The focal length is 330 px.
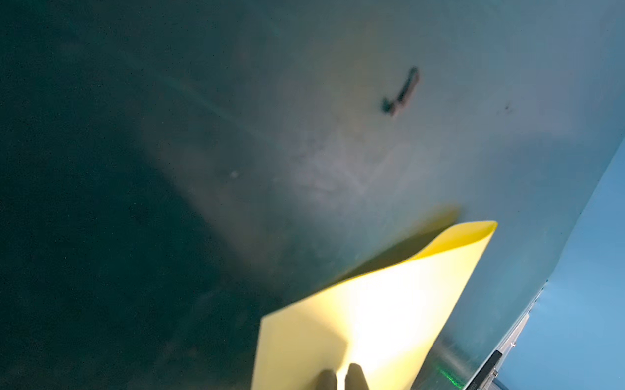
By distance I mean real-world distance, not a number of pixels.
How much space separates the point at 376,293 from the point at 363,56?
7.0cm

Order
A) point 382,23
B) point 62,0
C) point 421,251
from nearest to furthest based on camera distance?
1. point 62,0
2. point 382,23
3. point 421,251

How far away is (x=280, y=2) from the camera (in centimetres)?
4.3

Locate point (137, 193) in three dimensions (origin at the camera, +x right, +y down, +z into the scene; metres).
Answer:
(-0.021, 0.000, 0.043)

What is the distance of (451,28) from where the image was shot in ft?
0.209

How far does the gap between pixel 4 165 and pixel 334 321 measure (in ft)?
0.249

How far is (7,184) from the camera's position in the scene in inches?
1.39

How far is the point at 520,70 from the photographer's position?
91 mm

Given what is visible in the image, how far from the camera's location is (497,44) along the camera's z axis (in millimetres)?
76

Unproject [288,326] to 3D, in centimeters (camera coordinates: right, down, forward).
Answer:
(-0.5, 2.8, 7.8)

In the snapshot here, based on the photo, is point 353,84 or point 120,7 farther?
point 353,84

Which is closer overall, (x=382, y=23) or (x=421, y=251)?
(x=382, y=23)

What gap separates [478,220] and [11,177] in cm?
14.6

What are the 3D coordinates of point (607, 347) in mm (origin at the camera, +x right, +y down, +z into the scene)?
(422, 203, 447)

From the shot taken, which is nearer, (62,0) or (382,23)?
(62,0)

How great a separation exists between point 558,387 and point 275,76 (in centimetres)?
69.3

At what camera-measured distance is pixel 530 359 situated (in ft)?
1.755

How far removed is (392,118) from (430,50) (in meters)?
0.015

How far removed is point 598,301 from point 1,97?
60.4 centimetres

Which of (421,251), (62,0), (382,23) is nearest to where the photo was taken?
(62,0)

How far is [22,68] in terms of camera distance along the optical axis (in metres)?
0.032

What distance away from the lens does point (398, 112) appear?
0.067 m

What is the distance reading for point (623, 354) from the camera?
436 millimetres
